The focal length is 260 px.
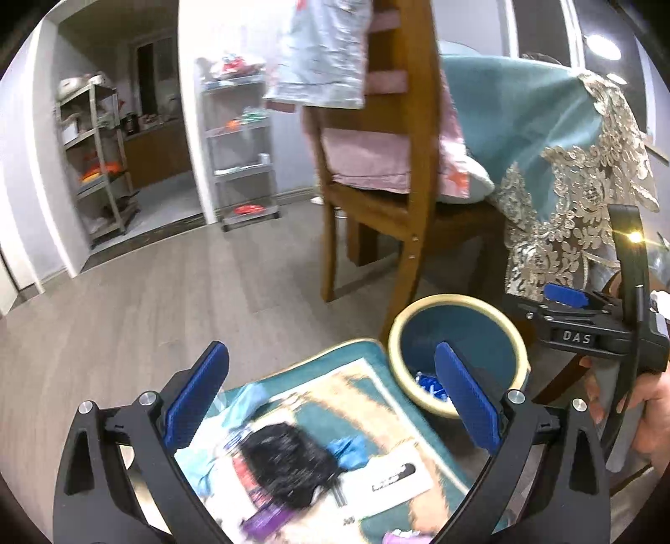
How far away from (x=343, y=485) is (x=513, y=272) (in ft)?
1.535

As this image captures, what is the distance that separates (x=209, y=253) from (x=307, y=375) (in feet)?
3.316

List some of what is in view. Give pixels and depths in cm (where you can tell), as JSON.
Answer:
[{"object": "bin", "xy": [457, 306], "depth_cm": 48.0}, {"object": "white card", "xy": [390, 481], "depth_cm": 23.5}, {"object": "purple wrapper", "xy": [264, 519]}, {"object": "wooden chair", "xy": [402, 138], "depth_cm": 36.5}, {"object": "mat", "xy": [360, 356], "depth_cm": 41.6}]

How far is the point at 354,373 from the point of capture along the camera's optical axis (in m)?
0.390

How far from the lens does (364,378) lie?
1.246 ft

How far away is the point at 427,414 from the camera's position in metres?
0.327

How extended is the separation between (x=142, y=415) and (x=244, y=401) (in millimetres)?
295

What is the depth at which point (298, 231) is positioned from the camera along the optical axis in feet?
4.304

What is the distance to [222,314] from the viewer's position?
837 millimetres

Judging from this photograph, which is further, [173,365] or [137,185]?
[137,185]

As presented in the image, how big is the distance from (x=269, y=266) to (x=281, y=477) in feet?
3.005

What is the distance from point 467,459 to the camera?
41.5 cm

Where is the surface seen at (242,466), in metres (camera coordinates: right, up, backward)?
(-0.120, -0.257, -0.256)

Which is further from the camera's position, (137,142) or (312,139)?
(137,142)

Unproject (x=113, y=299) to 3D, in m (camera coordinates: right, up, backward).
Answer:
(-1.050, -0.123, -0.902)

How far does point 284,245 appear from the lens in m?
1.202

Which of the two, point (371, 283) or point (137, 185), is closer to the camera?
point (371, 283)

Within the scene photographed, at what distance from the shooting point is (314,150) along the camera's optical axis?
622mm
